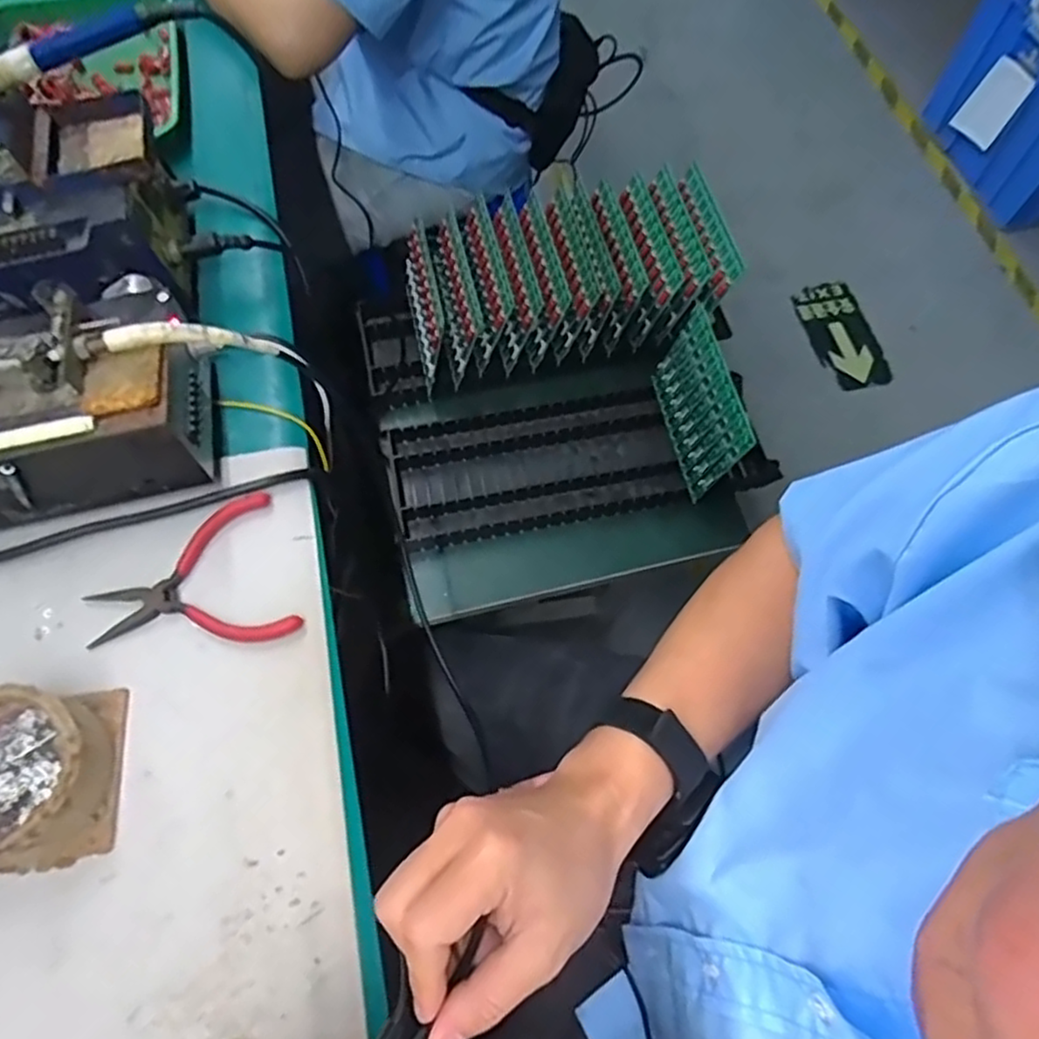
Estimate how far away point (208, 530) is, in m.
0.426
